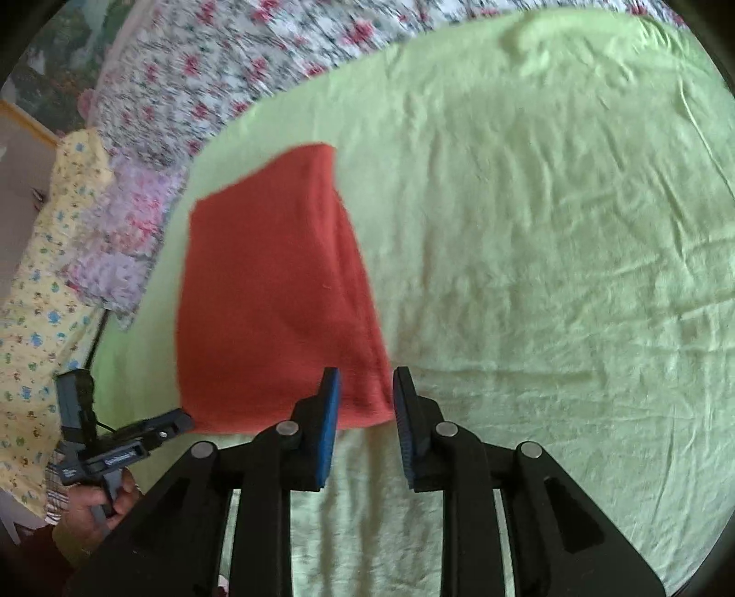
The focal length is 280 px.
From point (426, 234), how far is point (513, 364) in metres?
0.114

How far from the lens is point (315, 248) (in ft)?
0.654

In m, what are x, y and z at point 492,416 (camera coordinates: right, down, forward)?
(0.067, 0.060, 0.129)

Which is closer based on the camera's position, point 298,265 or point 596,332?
point 596,332

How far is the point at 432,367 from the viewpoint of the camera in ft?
0.537

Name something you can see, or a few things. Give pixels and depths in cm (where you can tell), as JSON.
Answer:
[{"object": "yellow patterned cloth", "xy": [37, 299]}, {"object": "green sheet", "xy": [551, 230], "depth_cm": 14.4}]

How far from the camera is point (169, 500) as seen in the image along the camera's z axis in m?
0.046

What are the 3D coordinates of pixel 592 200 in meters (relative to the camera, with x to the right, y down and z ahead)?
(0.149, -0.066, 0.130)

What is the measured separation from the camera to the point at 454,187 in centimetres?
20.1

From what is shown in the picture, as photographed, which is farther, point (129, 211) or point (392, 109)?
point (129, 211)

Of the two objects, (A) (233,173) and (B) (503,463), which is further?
(A) (233,173)

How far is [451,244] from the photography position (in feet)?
0.614

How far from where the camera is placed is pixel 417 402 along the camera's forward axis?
0.092 metres

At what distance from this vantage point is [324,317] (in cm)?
17.5

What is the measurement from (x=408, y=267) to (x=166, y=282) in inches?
17.84

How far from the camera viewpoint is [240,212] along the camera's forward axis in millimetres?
274

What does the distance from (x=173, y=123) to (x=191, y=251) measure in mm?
374

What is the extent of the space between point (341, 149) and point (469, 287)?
0.215 m
